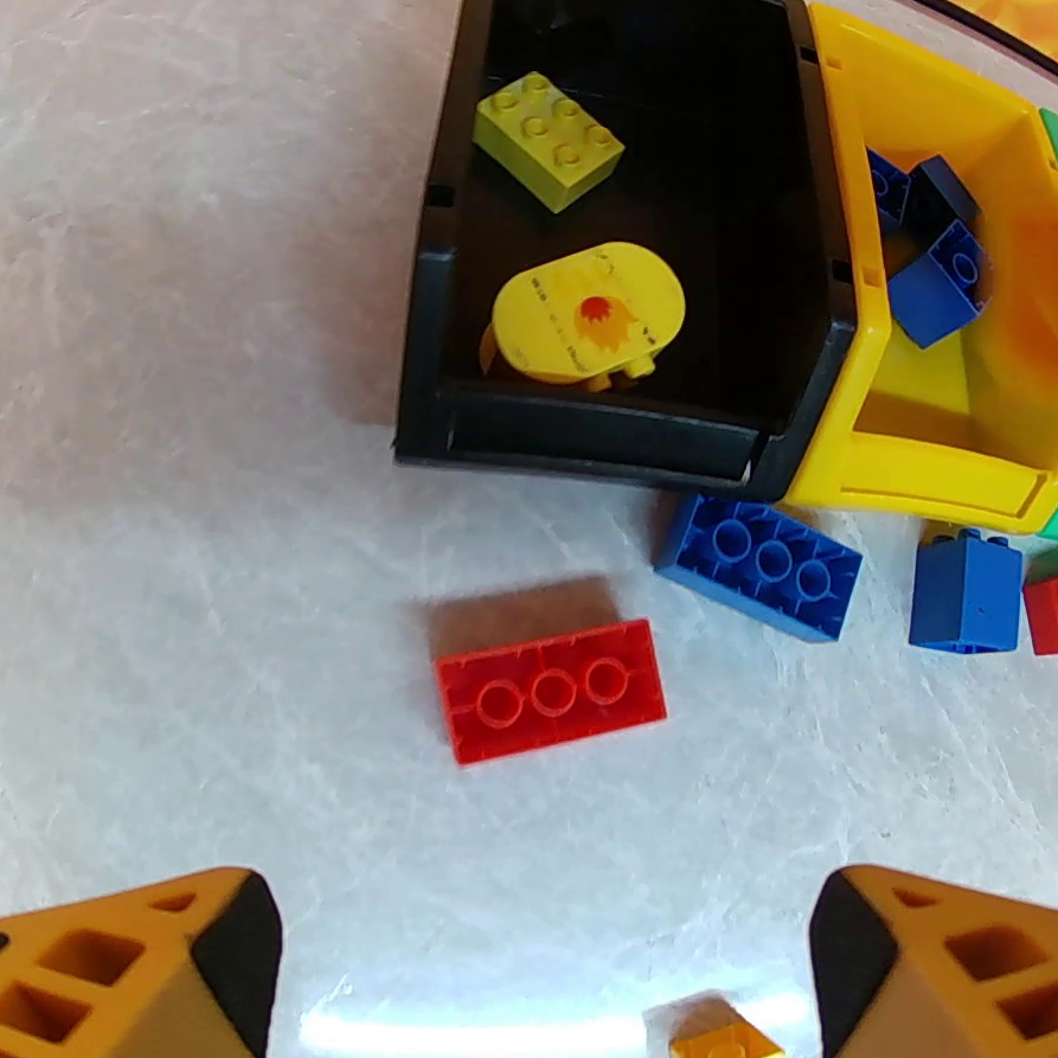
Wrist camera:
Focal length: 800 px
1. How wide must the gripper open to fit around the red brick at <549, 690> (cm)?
~3.2 cm
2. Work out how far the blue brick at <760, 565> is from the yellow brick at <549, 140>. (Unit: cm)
~16.4 cm
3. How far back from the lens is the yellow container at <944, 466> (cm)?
~24.0 cm
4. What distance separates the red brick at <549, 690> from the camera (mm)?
~229 mm
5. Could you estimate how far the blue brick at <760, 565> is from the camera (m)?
~0.255 m
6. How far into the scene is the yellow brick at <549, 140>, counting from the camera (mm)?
~260 mm
